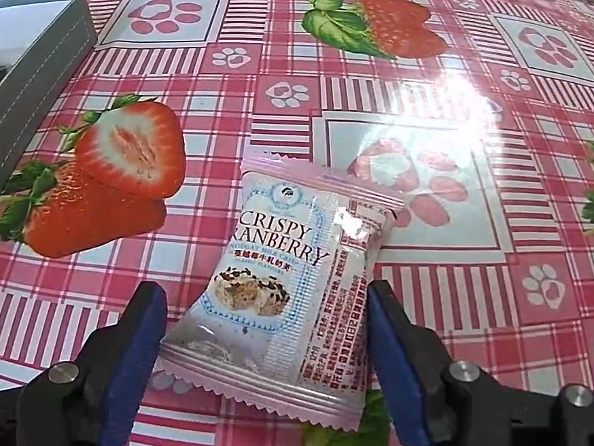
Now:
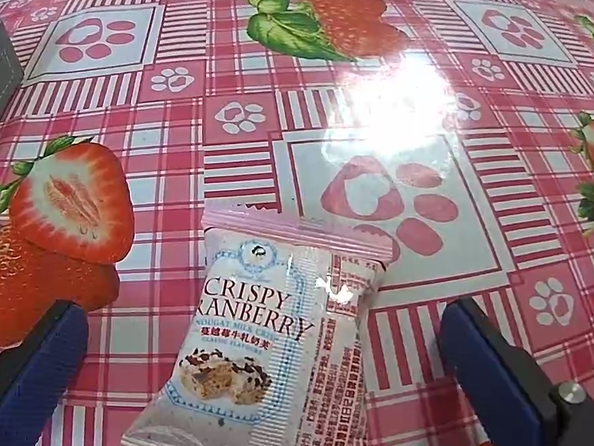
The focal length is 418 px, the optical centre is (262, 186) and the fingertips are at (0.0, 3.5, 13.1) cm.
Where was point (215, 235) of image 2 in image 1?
[251, 178]
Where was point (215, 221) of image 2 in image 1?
[253, 166]
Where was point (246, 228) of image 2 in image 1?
[278, 174]
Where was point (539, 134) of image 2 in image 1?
[555, 142]
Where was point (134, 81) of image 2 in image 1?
[198, 55]
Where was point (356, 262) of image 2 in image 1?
[370, 207]
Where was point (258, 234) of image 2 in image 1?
[288, 179]
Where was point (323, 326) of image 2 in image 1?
[337, 256]
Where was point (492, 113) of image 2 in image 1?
[512, 117]
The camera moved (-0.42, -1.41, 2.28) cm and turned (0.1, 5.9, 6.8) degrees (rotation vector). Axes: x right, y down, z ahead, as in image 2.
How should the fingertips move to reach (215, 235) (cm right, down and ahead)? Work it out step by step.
In image 1: (251, 178)
Lens distortion: small
Corrected for the turn = (251, 178) rotated by (-0.1, -5.9, -6.8) degrees = (207, 183)
Shift in y = 183 - 235 = -52 px
Pixels from centre = 183 - 186 = -3 px
Depth = (focal length * move down - pixels from centre * move ahead) / shift = (418 * (-1.41) - (-3) * 2.28) / (-52) = (-589.38 - (-6.84)) / (-52) = -582.54 / (-52) = 11.2 cm
Right of the camera = (x - centre x) * depth / focal length = (215 - 262) * 11.2 / 418 = -1.3 cm
Down from the camera = (y - centre y) * depth / focal length = (235 - 186) * 11.2 / 418 = 1.3 cm
Offset = (right, down, depth) - fingertips = (-1.3, 1.3, 11.2) - (0.0, 3.5, 13.1) = (-1.3, -2.2, -1.9) cm
Between the fingers? no
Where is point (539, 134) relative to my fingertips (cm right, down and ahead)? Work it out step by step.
In image 1: (555, 142)
Lens distortion: too large to triangulate
Depth by eye: about 16.1 cm
Right of the camera: about 12.7 cm
Down from the camera: about -2.4 cm
Offset = (right, down, depth) - fingertips = (12.7, -2.4, 16.1) - (0.0, 3.5, 13.1) = (12.7, -5.9, 3.0) cm
Between the fingers? no
